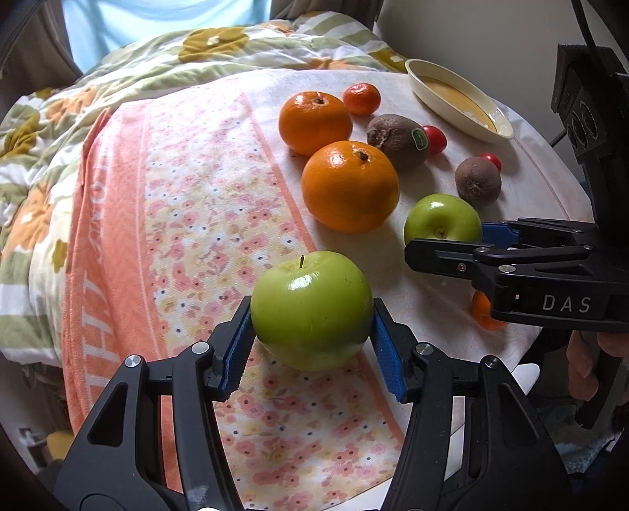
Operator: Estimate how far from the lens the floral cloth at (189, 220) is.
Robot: about 14.8 centimeters
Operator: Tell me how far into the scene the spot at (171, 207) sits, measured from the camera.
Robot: about 15.0 centimeters
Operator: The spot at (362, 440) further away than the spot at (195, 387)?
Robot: yes
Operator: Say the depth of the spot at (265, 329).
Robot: about 8.5 centimeters
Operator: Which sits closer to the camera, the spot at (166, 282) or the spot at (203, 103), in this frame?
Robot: the spot at (166, 282)
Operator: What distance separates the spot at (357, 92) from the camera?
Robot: about 20.3 centimeters
